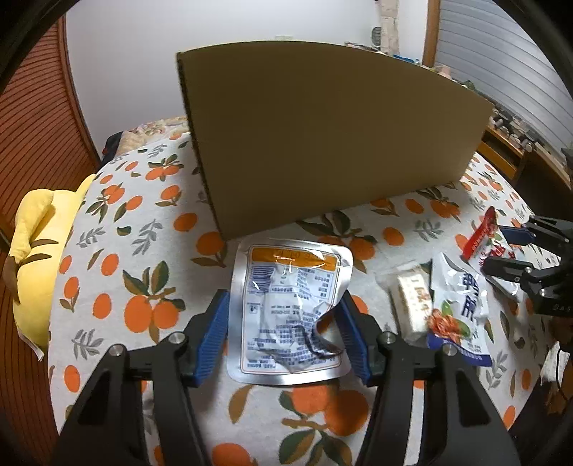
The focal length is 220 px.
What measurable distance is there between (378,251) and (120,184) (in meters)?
0.28

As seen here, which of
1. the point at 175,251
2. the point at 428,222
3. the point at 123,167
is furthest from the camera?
the point at 123,167

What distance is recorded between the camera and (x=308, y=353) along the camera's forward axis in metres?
0.10

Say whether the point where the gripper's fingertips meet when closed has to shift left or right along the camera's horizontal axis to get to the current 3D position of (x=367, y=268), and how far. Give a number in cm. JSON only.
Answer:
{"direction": "right", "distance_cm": 5.7}

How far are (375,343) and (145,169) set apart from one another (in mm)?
283

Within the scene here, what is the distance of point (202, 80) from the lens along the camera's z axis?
69mm

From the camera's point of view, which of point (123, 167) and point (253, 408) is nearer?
point (253, 408)

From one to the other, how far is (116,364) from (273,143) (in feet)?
0.40

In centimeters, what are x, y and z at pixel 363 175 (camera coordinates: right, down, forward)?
(5.8, -4.6, 15.1)

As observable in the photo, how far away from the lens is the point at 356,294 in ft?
0.43

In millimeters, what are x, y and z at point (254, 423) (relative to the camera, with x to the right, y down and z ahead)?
(-15, 94, 82)

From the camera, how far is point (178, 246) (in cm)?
15.1

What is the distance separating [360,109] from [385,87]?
2.2cm

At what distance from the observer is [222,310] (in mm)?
102

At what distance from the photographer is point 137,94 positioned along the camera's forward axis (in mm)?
1247

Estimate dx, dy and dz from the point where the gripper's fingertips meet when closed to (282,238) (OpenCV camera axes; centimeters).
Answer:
(-0.2, -3.5, 2.7)

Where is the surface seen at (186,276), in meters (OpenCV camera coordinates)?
(-0.066, 0.026, 0.136)

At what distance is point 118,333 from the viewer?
104 millimetres

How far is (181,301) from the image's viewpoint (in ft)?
0.41

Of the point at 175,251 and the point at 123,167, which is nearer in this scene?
the point at 175,251

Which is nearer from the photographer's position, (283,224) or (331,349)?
(331,349)

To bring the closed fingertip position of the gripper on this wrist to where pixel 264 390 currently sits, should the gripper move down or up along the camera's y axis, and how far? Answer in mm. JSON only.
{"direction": "down", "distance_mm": 44}

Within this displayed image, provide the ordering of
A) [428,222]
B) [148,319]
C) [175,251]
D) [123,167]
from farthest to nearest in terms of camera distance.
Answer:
[123,167] > [428,222] > [175,251] > [148,319]

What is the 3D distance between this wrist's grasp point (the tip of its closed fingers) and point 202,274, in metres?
0.06

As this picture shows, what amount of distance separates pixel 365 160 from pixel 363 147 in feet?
0.04

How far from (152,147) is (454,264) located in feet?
1.26

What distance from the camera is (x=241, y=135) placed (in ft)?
0.32
